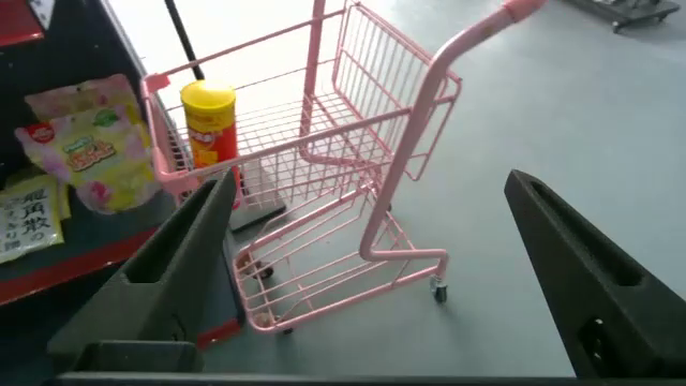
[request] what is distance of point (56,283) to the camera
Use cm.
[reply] ~65.9cm.
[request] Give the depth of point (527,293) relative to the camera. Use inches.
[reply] ~44.5in.
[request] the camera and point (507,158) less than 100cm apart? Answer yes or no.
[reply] No.
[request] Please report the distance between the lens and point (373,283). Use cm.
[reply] ~114.1cm.
